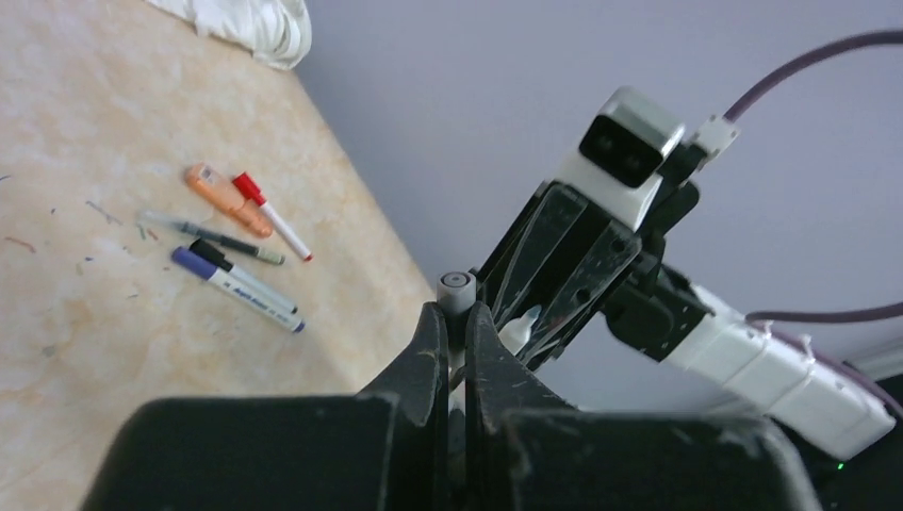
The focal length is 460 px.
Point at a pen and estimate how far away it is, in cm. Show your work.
Location: (186, 258)
Endpoints: (174, 252), (303, 328)
Size in the image = √((303 - 174)² + (328 - 252)²) = 150 px
True size ≈ 12.1 cm
Depth = focal length × true size / size in the image = 460 × 12.1 / 150 = 37.1 cm
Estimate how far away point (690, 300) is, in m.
0.345
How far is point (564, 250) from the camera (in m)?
0.260
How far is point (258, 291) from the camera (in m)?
0.391
